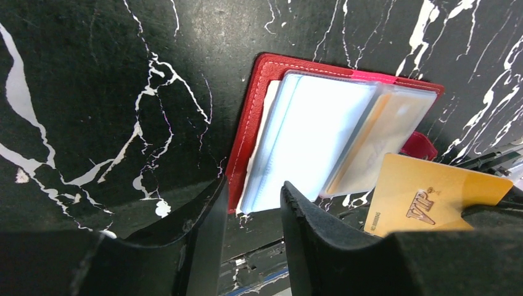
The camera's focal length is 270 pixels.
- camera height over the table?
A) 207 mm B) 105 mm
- B
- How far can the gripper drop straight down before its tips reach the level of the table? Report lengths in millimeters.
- 15 mm.
